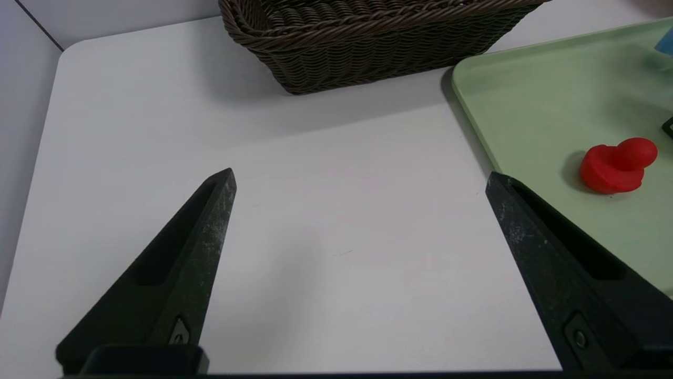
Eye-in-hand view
Depth reading at the spot at pixel <308, 257>, in cm?

27.7 centimeters.

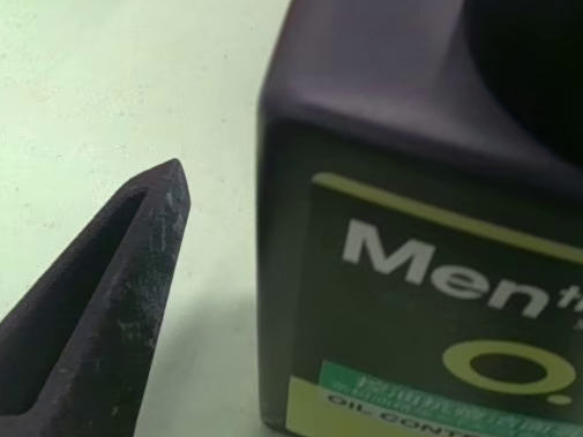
Depth reading at the spot at pixel <273, 60>, in cm?

6.7 centimeters.

